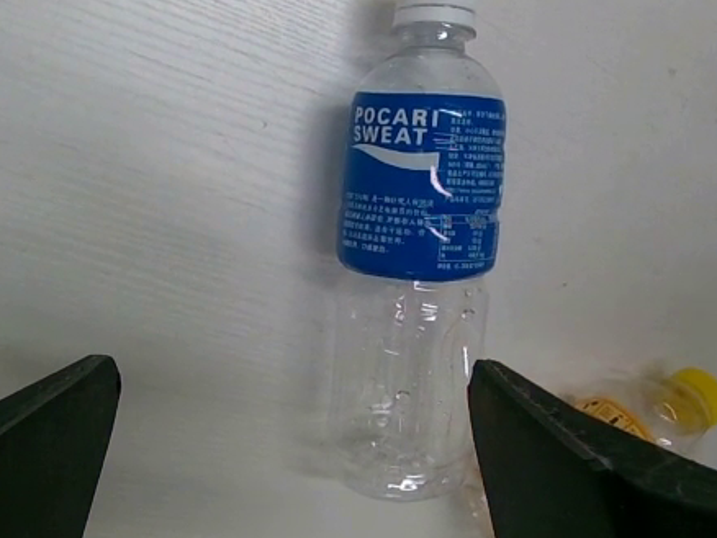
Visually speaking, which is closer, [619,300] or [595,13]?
[595,13]

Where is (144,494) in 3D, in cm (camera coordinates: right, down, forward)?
(-9.6, 10.1, 27.7)

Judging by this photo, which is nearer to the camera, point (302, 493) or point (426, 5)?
point (426, 5)

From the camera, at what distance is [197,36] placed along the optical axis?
0.819 feet

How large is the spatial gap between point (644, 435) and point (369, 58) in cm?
21.9

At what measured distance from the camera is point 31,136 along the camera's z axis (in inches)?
9.24

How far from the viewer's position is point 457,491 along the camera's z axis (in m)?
0.338

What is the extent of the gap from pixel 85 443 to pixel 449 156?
0.511 feet

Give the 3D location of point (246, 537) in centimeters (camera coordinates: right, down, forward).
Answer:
(-5.4, 12.9, 29.9)

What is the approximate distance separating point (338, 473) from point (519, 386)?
205mm

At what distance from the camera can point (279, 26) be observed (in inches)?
10.24

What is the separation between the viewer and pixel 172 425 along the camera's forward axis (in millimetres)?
275

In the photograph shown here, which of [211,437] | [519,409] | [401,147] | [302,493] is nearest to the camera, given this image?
[519,409]

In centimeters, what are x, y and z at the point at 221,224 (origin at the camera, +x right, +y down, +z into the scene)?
(-5.7, -1.8, 26.7)

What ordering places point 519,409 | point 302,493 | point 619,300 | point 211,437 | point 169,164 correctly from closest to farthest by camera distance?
point 519,409
point 169,164
point 211,437
point 302,493
point 619,300

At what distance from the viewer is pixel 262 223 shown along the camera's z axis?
0.895 feet

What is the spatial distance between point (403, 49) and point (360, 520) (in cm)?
22.3

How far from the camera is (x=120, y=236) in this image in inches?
9.96

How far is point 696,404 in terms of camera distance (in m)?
0.336

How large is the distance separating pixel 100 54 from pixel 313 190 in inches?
3.90

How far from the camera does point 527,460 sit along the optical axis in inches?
4.32

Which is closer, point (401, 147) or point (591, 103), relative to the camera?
point (401, 147)

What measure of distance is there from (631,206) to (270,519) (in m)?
0.240
